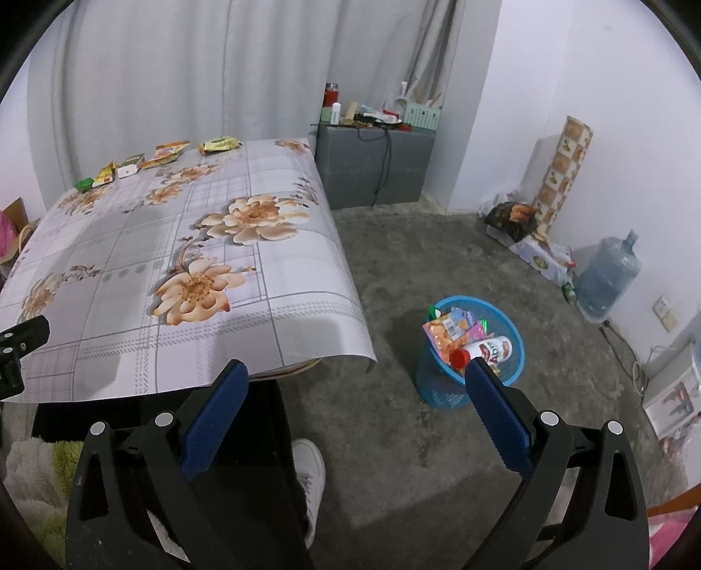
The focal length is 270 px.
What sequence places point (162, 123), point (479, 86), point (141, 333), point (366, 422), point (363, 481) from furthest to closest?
point (479, 86) > point (162, 123) > point (366, 422) > point (363, 481) > point (141, 333)

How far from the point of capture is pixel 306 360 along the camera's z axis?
0.181m

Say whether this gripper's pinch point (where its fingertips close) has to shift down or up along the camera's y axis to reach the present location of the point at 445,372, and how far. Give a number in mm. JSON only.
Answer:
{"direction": "down", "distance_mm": 128}

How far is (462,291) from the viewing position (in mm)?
953

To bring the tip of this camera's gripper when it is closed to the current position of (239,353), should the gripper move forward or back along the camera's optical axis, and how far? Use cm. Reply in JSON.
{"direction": "forward", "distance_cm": 4.7}

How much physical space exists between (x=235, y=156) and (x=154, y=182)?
0.175m

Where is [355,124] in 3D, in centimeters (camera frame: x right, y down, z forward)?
(-0.4, -71.7, 102.7)

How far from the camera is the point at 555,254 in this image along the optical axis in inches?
42.84

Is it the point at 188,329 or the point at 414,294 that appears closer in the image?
the point at 188,329

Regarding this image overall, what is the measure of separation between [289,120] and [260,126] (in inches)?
5.06

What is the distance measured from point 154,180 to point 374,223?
94.7 cm

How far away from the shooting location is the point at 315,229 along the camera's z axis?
0.986 feet

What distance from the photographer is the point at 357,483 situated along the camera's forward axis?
0.487 meters

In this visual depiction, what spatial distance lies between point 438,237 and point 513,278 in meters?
0.395

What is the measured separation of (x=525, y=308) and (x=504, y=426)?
1.074 meters

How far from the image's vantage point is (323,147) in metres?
1.045

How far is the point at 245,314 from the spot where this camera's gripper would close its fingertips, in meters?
0.116

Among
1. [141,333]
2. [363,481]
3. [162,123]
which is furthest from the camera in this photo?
[162,123]

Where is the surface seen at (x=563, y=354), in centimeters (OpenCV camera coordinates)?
(78.8, 25.3, 78.4)

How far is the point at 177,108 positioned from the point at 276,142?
693 mm

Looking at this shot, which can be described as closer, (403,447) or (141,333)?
(141,333)

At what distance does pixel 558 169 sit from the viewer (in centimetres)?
96.4

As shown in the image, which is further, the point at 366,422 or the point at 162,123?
the point at 162,123

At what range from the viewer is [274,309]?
207 millimetres

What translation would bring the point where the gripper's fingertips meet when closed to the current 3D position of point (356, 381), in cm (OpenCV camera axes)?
(-0.2, 20.3, 54.3)

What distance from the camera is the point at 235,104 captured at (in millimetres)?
819

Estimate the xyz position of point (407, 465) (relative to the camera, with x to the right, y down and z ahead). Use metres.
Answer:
(0.119, 0.415, 0.527)
